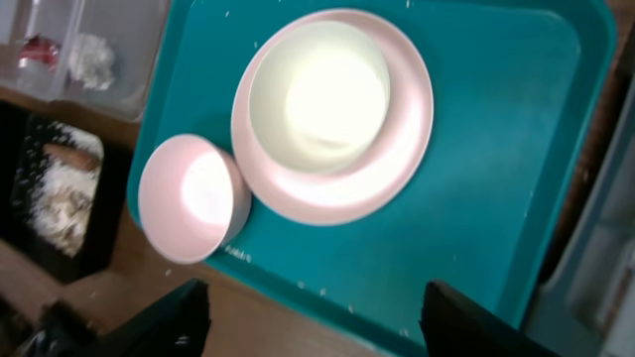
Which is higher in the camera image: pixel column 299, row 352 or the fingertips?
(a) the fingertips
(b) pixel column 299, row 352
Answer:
a
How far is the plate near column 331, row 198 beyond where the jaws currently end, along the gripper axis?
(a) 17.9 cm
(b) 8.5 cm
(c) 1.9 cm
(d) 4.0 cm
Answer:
a
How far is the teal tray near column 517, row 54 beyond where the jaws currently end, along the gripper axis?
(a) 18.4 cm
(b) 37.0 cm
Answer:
a
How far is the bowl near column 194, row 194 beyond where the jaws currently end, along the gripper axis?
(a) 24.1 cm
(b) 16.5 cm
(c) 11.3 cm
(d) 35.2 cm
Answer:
a
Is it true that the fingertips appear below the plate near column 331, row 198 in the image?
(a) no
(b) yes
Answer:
b
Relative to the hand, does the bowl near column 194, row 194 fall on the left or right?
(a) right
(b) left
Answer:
b
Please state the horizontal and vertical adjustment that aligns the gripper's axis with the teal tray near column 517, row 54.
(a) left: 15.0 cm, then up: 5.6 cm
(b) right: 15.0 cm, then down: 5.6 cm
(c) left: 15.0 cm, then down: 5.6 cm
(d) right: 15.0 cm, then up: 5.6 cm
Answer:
d
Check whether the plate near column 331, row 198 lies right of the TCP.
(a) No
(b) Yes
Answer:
b
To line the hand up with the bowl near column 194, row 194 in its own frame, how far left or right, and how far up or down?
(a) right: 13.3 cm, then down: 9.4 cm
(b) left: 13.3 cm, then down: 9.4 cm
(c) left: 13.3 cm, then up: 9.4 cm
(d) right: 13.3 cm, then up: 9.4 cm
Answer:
b
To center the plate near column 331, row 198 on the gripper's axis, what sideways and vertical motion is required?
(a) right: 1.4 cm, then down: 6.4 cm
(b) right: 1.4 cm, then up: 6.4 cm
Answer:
a
